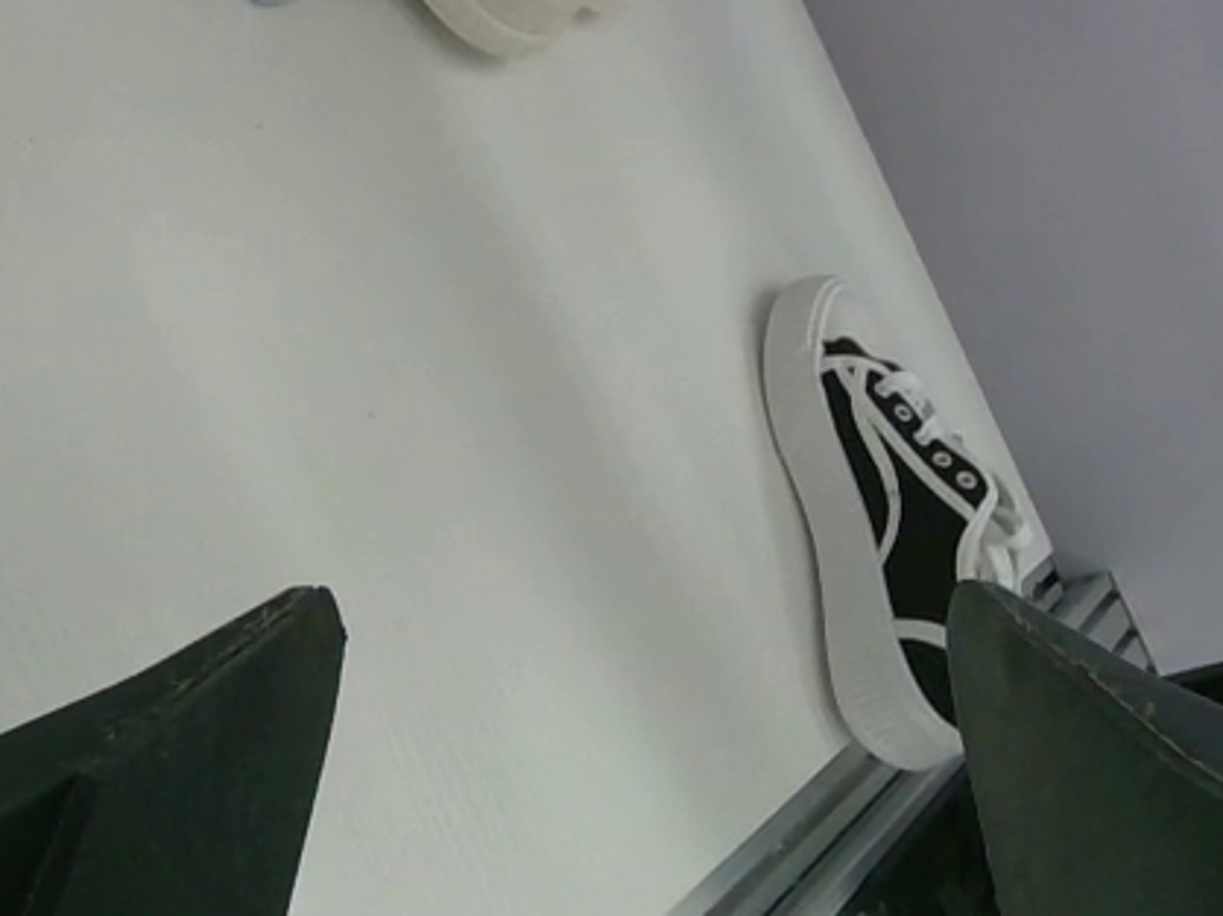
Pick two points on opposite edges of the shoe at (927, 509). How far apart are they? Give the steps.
Physical size ≈ 9.1 cm
Edge pixels: (812, 536), (1006, 492)
Apparent size = sqrt((1006 - 812)^2 + (536 - 492)^2) = 199 px
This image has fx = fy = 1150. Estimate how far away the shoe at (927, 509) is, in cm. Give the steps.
Depth = focal length * physical size / apparent size = 1150 * 9.1 / 199 = 52.6 cm
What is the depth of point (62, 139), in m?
0.344
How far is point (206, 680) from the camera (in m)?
0.107
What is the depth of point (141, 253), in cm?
35.0
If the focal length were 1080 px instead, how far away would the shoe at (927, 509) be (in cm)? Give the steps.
Depth = focal length * physical size / apparent size = 1080 * 9.1 / 199 = 49.4 cm
